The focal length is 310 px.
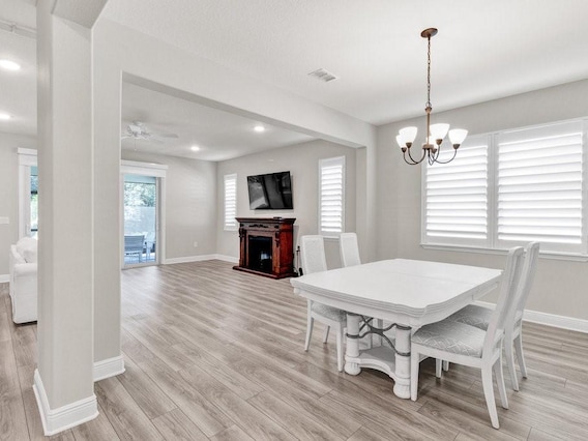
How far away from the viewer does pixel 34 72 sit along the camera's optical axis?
130 inches

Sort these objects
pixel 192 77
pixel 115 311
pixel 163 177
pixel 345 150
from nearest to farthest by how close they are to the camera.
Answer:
pixel 115 311 → pixel 192 77 → pixel 345 150 → pixel 163 177

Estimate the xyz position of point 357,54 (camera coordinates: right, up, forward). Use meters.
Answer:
(0.59, 1.53, 2.90)

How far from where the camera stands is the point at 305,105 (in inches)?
156

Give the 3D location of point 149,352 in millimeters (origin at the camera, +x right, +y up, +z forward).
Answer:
(-1295, -1183, 2791)

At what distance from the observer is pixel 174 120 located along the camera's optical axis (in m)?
4.89

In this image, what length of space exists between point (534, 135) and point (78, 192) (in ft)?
14.8

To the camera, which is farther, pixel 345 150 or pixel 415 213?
pixel 345 150

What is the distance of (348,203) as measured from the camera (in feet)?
18.4

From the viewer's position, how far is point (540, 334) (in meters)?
3.32

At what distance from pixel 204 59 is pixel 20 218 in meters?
5.25

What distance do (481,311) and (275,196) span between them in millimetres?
4908

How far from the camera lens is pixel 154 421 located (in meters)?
1.87

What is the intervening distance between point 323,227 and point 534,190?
10.7 feet

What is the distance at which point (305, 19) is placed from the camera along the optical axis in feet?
7.77

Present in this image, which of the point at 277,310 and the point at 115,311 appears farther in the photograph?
the point at 277,310

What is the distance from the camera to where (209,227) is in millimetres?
8493

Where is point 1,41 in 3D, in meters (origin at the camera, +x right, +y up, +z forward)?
(-2.52, 1.54, 2.67)

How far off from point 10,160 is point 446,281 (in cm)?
723

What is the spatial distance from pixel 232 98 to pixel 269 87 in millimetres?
579

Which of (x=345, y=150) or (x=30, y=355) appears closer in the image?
(x=30, y=355)

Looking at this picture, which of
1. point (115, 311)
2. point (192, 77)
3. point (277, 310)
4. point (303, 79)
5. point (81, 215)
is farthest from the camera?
point (277, 310)

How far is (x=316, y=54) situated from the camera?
289 cm
